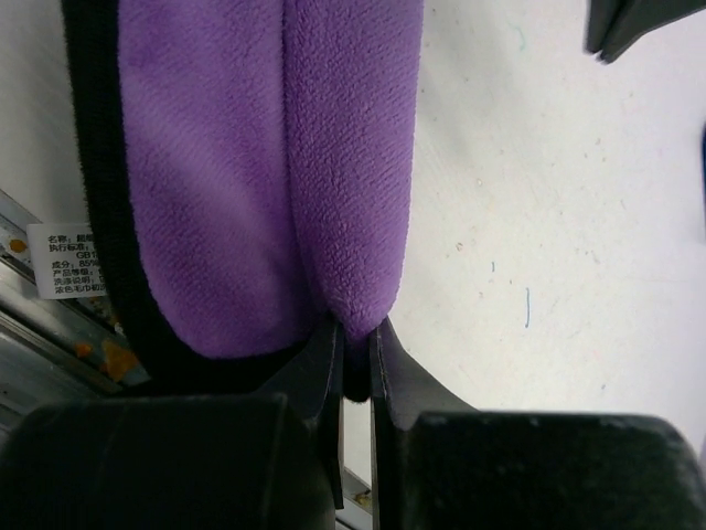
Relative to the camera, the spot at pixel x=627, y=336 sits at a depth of thirty-five centimetres.
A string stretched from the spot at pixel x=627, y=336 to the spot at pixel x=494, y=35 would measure twenty-six centimetres.
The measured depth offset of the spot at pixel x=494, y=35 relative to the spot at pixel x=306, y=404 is fourteen centimetres.
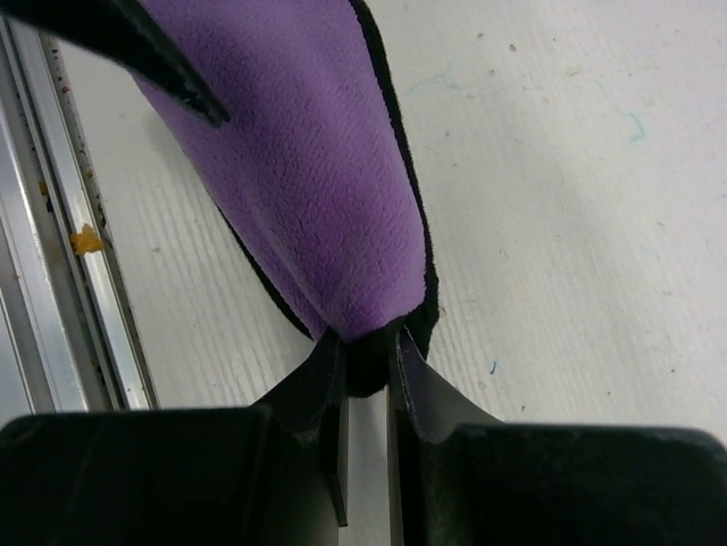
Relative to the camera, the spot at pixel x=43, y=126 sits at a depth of eighteen centimetres.
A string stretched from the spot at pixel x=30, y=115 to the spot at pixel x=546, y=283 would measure twenty-two centimetres.
